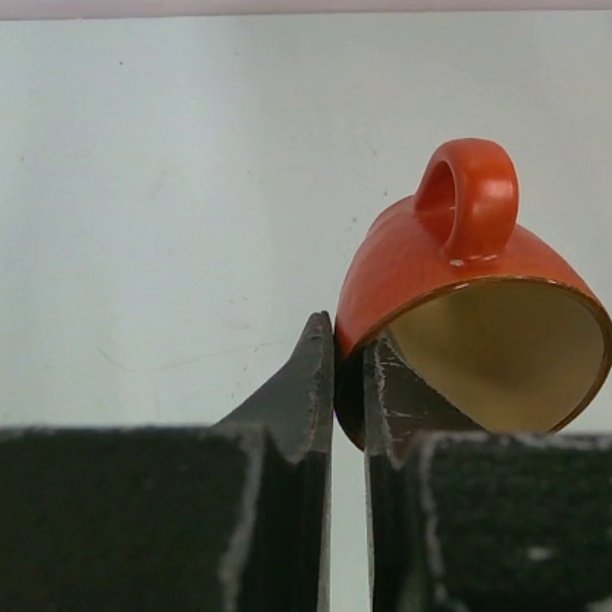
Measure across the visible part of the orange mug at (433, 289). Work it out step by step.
Real span ≈ 5.5 cm
Opposite edges: (341, 297), (581, 278)
Span in the image = sqrt((581 - 341)^2 + (297 - 278)^2) = 241 px
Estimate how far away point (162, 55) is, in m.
0.632
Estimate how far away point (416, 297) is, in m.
0.117
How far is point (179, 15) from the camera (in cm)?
66.1
